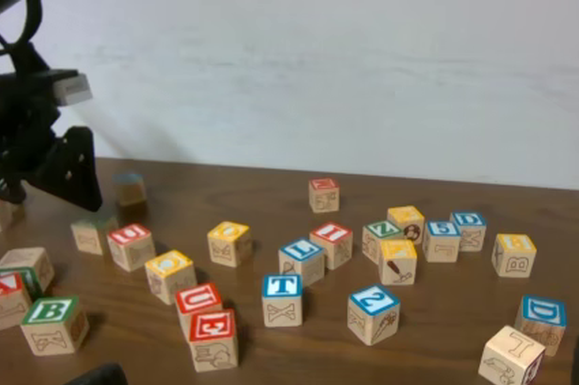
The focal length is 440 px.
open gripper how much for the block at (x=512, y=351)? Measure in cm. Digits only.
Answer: 3.8
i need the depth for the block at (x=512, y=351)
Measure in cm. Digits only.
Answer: 29.9
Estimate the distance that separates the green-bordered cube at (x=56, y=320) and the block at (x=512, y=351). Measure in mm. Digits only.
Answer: 318
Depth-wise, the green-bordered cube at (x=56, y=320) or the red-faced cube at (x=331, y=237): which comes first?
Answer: green-bordered cube
